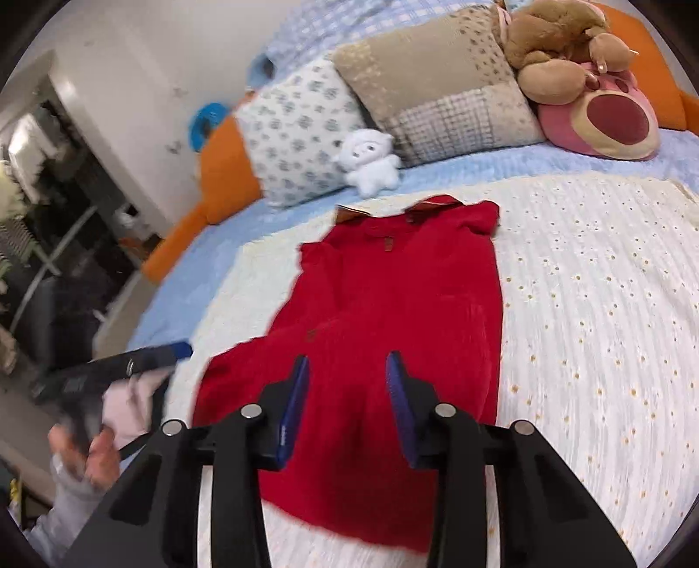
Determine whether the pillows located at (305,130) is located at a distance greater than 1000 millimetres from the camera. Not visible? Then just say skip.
No.
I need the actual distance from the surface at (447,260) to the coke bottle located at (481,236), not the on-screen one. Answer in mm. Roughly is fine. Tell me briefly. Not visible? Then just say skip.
skip
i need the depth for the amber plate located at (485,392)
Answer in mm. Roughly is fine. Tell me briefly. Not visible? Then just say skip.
skip
